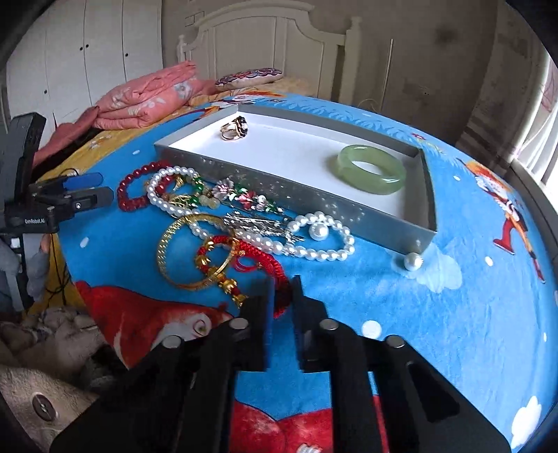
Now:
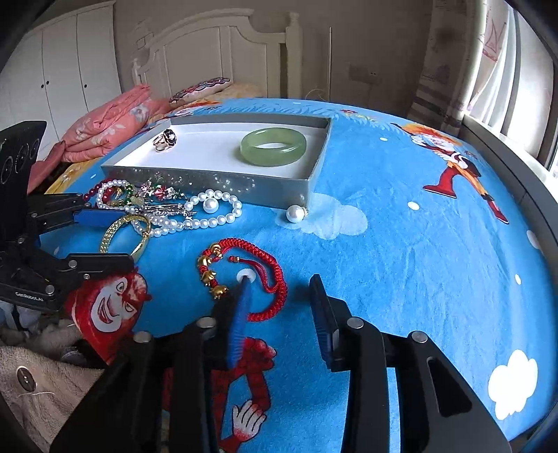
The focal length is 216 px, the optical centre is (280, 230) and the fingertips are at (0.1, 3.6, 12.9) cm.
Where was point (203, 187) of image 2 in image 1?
[303, 205]
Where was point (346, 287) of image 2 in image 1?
[450, 342]
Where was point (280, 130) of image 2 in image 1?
[377, 151]
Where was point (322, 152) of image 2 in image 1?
[434, 196]
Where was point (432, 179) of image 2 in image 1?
[498, 232]
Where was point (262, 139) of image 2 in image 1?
[355, 156]
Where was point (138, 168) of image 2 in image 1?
[209, 159]
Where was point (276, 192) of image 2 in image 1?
[393, 233]
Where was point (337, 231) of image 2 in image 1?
[442, 284]
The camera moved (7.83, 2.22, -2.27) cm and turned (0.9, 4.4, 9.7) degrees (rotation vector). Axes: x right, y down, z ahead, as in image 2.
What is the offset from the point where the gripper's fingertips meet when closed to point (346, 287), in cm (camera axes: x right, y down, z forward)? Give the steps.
Same point in image 1: (450, 342)
Lens distortion: too large to triangulate
Depth ≈ 12.8 cm
Right of the camera ≈ 4.2 cm
Down from the camera ≈ 3.6 cm
Offset = (right, down, depth) - fingertips = (4.2, 3.6, 12.8) - (0.1, 3.6, 12.9) = (4.1, 0.0, -0.1) cm
Between the fingers? maybe
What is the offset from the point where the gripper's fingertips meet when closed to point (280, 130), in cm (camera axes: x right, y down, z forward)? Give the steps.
Same point in image 1: (377, 151)
Lens distortion: too large to triangulate
Depth ≈ 26.0 cm
Right of the camera ≈ 0.0 cm
Down from the camera ≈ -13.0 cm
Offset = (right, down, depth) - fingertips = (0.0, -13.0, 26.0) - (0.1, 3.6, 12.9) = (-0.1, -16.6, 13.1) cm
Between the fingers? no
